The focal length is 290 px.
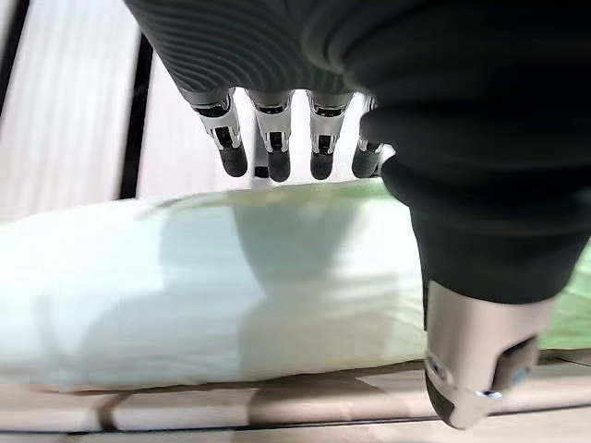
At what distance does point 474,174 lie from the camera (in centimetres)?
4.6

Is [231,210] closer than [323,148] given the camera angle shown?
Yes

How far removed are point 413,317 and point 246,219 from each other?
0.230ft

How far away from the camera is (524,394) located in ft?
0.330

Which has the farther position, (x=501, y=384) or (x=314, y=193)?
(x=314, y=193)

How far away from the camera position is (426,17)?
4.0cm

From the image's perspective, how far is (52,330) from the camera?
0.090 m

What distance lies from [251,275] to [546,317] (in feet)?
0.255

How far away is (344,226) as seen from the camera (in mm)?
106

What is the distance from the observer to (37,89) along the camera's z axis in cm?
16.2

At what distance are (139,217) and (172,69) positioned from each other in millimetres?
51

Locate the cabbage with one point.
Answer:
[231, 287]

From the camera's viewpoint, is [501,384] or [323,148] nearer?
[501,384]

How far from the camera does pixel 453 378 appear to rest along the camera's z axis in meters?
0.068

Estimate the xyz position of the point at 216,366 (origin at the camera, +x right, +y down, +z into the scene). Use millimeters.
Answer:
(-32, 48, 110)

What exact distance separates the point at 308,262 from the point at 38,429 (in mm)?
105

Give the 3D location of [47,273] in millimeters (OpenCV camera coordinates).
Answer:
(-82, 11, 93)

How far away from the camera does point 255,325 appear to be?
105 millimetres
